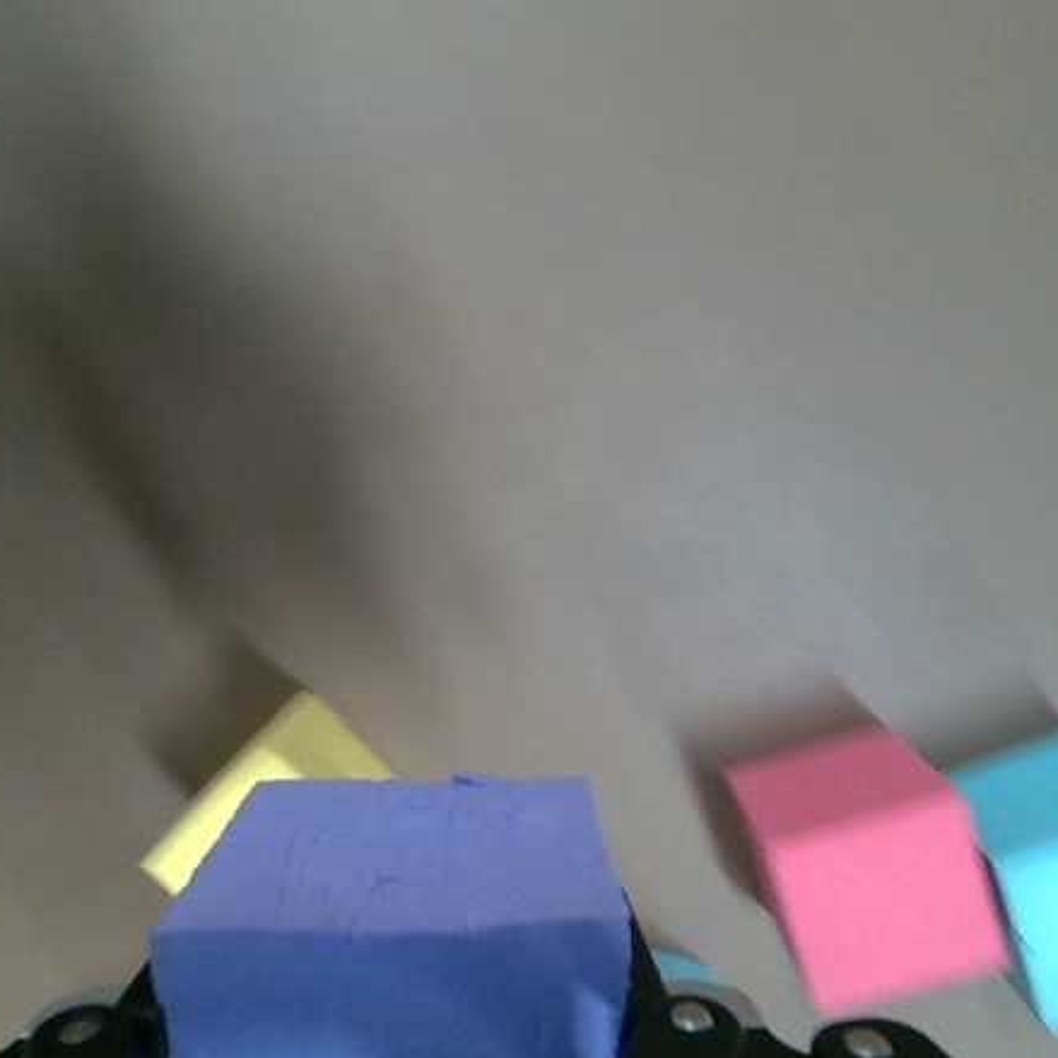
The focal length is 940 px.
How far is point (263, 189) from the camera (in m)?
0.309
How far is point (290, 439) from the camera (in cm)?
32.5
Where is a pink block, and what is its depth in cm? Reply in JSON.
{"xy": [861, 837], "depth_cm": 28.0}
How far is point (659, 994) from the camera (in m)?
0.120
